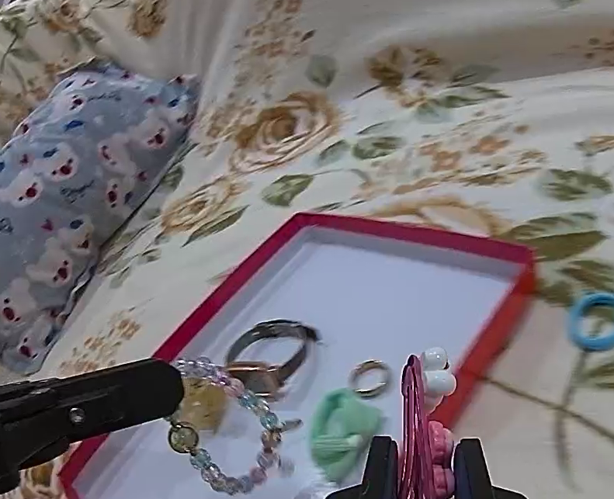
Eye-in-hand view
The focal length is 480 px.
- Looking at this photo, what's the depth of the spot at pixel [159, 241]?
- About 24.9 inches
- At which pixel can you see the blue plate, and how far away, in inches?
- I can't tell, because I don't see any blue plate.
- Is a blue patterned pillow visible? Reply YES or NO.
- YES
- the pink hair clip further from lens than the spot at pixel [525, 410]
Reply YES or NO.
- NO
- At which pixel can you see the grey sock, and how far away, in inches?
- There isn't a grey sock in this view.
